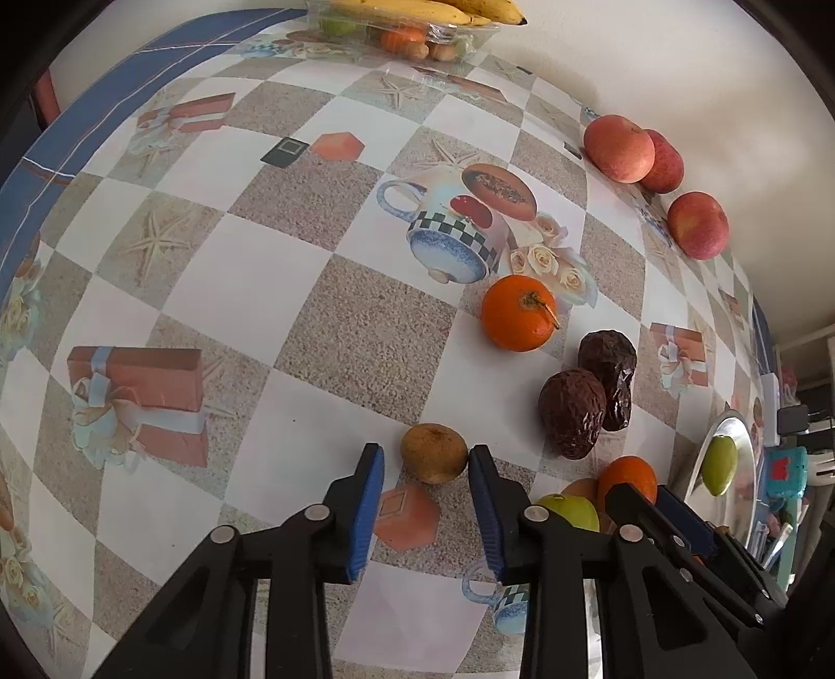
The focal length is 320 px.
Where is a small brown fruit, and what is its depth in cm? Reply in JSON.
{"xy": [433, 451], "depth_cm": 11.9}
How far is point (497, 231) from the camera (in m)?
0.171
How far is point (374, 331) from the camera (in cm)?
14.1
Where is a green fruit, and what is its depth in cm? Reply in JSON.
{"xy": [572, 507], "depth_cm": 11.8}
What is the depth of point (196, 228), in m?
0.124
